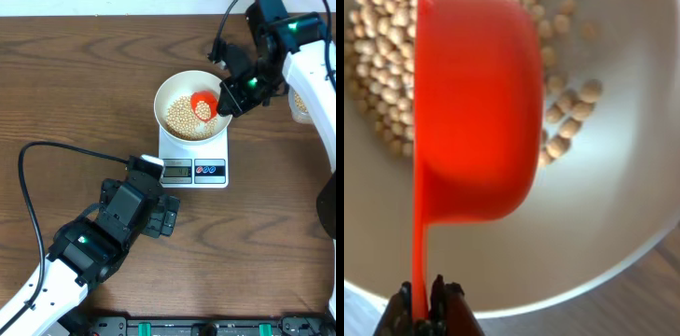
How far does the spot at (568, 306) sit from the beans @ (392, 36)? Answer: 0.164 metres
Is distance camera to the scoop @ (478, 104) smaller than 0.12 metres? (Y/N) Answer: Y
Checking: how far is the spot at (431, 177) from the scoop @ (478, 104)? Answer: 0.018 metres
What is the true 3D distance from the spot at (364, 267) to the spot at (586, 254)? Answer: 0.076 metres
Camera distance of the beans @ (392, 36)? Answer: 0.181 metres
